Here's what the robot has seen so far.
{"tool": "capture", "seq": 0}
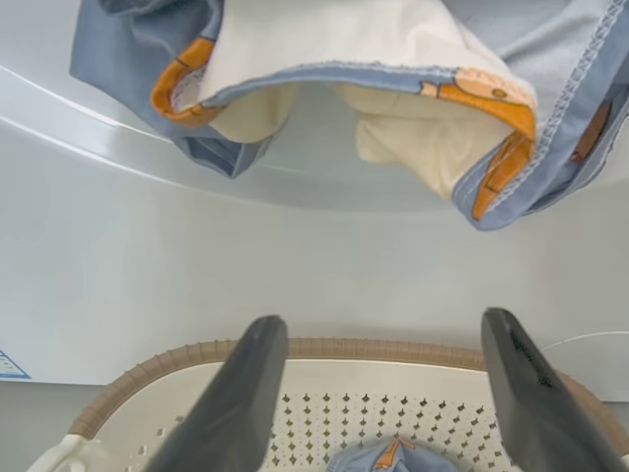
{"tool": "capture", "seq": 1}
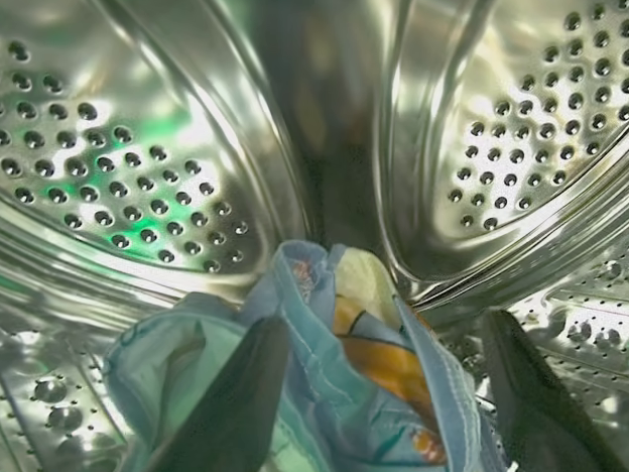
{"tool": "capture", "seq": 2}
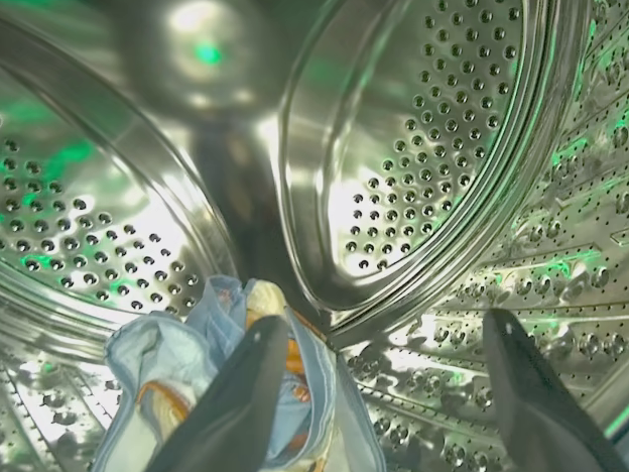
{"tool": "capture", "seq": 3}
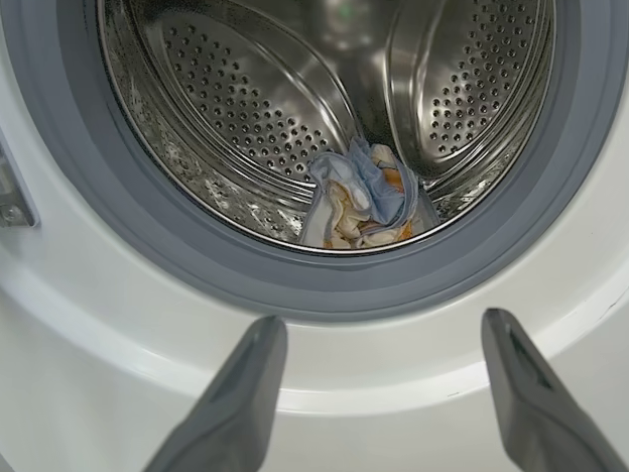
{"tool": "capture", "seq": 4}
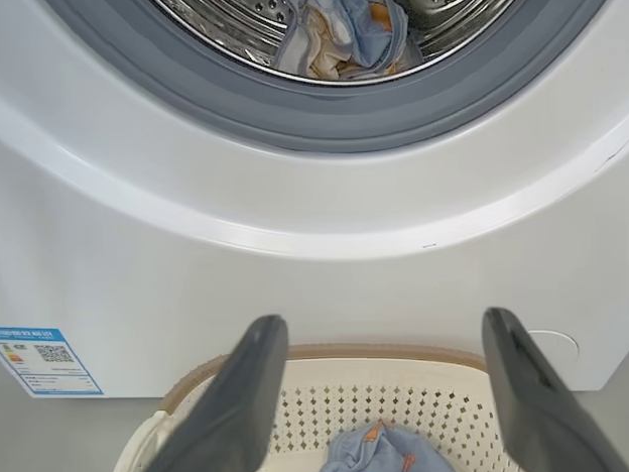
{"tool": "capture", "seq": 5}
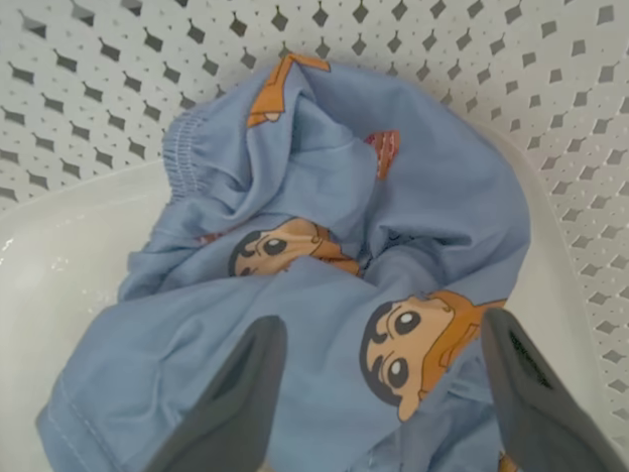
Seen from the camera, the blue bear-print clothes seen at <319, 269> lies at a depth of fifteen centimetres.
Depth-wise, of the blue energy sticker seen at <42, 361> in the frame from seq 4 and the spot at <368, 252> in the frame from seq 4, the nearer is the spot at <368, 252> in the frame from seq 4.
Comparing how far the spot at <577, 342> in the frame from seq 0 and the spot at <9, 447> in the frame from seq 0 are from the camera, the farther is the spot at <9, 447> in the frame from seq 0.
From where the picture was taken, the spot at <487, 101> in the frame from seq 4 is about twenty-eight centimetres away.
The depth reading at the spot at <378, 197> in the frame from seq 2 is forty-one centimetres.
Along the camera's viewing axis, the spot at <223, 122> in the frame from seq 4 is thirty-one centimetres out.
